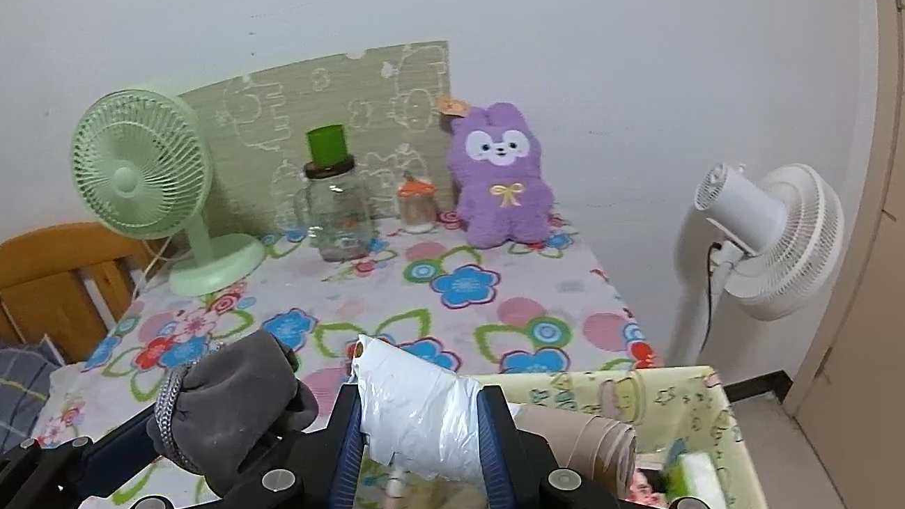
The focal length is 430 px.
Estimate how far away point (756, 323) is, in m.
0.893
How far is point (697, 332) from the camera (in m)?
0.754
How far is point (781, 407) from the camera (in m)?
1.007
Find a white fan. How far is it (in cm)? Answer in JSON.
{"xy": [785, 223], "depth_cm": 51.0}
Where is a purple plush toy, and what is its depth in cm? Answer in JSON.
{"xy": [506, 201], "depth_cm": 56.8}
